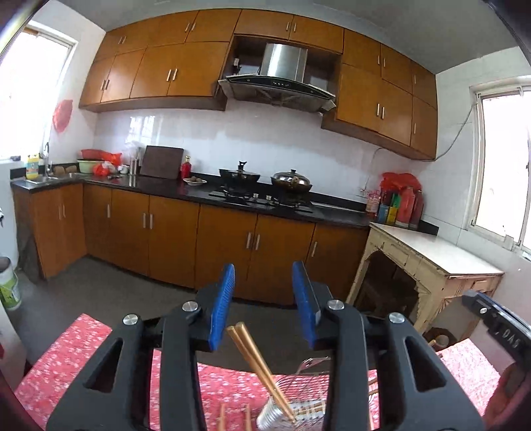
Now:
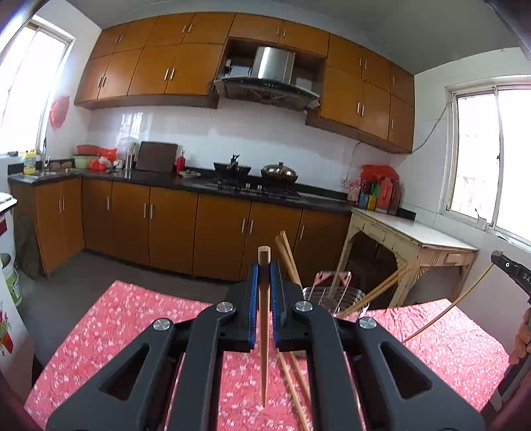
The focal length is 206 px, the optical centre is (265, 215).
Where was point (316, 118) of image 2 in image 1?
[332, 121]
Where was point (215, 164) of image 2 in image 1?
[221, 171]
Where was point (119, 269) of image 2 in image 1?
[118, 278]
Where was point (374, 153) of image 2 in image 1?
[395, 159]
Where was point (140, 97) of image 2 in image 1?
[143, 100]
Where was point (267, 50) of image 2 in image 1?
[277, 47]
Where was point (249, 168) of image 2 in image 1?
[258, 176]
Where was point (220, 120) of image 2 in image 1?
[228, 123]
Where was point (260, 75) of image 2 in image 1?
[269, 74]
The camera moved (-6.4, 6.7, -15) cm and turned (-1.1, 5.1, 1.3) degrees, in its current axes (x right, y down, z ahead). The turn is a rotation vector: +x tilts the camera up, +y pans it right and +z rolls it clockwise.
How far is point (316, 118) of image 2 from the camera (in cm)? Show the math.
Same point in image 1: (332, 121)
Lens distortion: too large to triangulate
Depth by eye ≈ 157.6 cm
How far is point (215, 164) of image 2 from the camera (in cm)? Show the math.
Same point in image 1: (221, 171)
Lens distortion: small
Without the rotation = (221, 171) rotated by (1.1, -5.1, -1.3) degrees = (200, 167)
Disparity in x = 200 - 215 = -15 px
Pixels from centre = 200 - 265 = -65 px
Depth = (focal length · move right - pixels from centre · move ahead) / disparity = (206 · (-6.4) - (-65) · (-15)) / (-15) = (-1318.4 - 975) / (-15) = -2293.4 / (-15) = 152.9 cm
